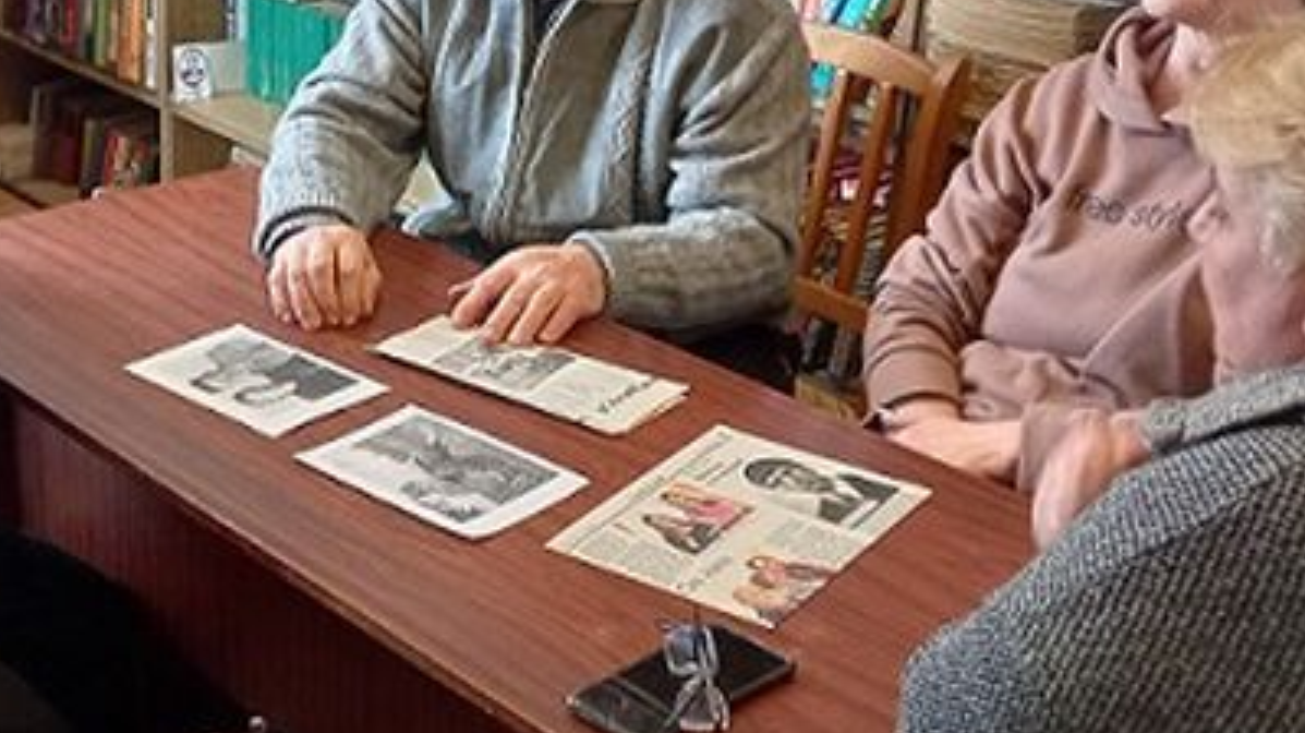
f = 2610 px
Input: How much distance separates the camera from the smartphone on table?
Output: About 6.5 feet from the camera.
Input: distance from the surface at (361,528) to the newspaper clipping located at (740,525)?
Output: I'd say 1.1 feet.
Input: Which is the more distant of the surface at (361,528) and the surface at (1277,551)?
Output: Farther: the surface at (361,528)
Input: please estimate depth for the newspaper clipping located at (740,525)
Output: Looks like 7.2 feet.
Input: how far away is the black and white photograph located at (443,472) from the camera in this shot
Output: Estimated at 7.5 feet.
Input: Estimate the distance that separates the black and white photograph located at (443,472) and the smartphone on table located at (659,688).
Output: Roughly 1.2 feet in a straight line.
